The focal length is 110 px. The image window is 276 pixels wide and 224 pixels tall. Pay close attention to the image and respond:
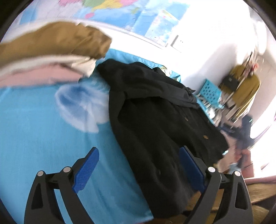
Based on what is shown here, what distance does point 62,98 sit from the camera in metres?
0.17

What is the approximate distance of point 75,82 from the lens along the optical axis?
21.0 centimetres

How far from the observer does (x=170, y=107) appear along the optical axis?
0.28 m

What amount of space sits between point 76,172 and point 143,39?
0.53 m

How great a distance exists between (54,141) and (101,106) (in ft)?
0.38

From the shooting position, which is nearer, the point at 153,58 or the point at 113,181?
the point at 113,181

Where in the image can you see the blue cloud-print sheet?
(34, 134)

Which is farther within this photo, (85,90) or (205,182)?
(85,90)

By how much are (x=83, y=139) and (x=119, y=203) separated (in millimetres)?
108

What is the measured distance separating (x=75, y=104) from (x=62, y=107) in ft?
0.09

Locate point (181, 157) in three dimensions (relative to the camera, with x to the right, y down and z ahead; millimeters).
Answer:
(44, 41, 97)

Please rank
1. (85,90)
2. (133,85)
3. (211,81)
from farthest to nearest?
(211,81) > (133,85) > (85,90)

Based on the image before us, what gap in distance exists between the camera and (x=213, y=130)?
33.7 centimetres

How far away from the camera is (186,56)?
1.811ft

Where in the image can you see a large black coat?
[155, 124]

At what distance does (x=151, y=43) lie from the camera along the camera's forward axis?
1.398 feet

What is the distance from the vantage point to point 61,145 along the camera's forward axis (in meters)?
0.12

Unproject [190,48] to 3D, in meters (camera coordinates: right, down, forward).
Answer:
(0.326, -0.440, 0.505)

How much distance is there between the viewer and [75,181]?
0.06 meters
